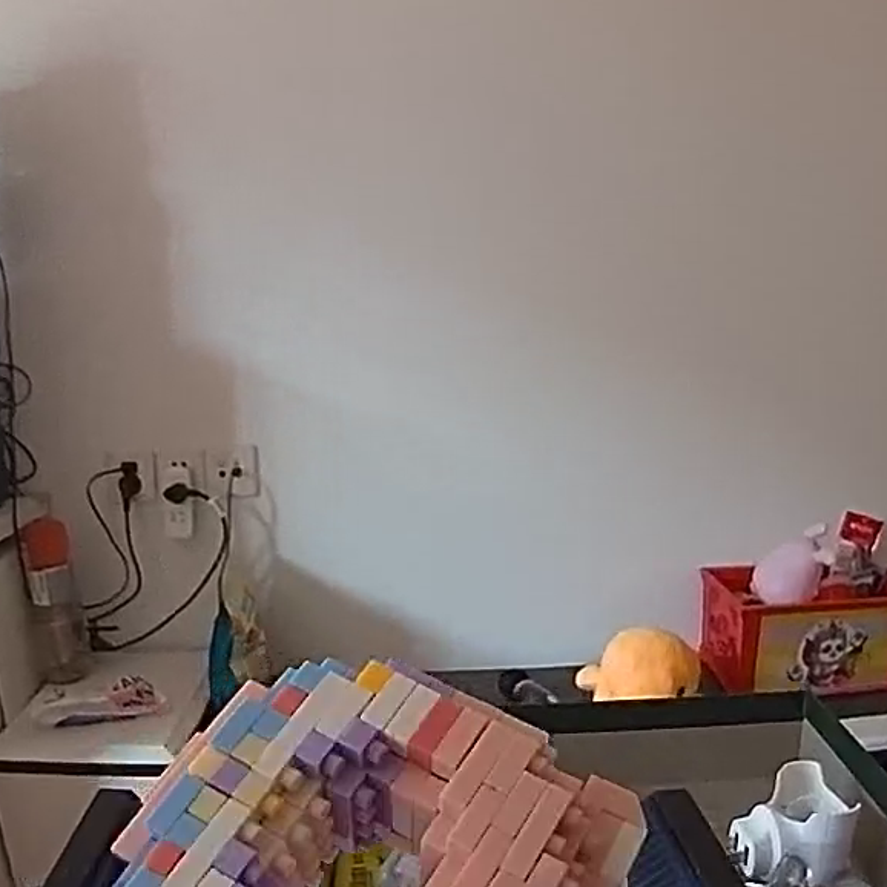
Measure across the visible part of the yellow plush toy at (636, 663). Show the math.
Real size ~ 15.2 cm
Edge pixels: (596, 663), (700, 663)
Size in pixels = 700 - 596 = 104 px
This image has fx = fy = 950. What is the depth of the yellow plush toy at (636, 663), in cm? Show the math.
Distance = focal length * real size / size in pixels = 950 * 15.2 / 104 = 138.8 cm
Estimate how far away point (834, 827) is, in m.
0.39
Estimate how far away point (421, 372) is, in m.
1.49
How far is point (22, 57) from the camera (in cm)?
138.3
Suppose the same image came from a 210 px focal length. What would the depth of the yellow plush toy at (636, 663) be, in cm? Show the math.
Distance = focal length * real size / size in pixels = 210 * 15.2 / 104 = 30.7 cm
